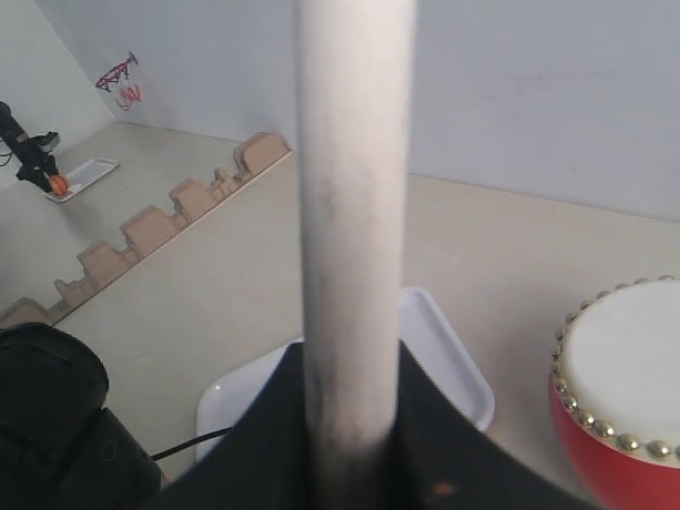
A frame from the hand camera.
How far from the camera would you say the surface at <450, 78> is? Tell me briefly. The camera is separated from the surface at <450, 78> by 61.3 cm.
How far from the camera would you say the surface at <549, 218> is? Tell me briefly. The camera is separated from the surface at <549, 218> by 59.7 cm.
How far from the camera would you say the surface at <476, 44> is? Tell me briefly. The camera is separated from the surface at <476, 44> by 55.3 cm.
How far from the camera would you say the surface at <435, 157> is? Tell me briefly. The camera is separated from the surface at <435, 157> by 73.3 cm.
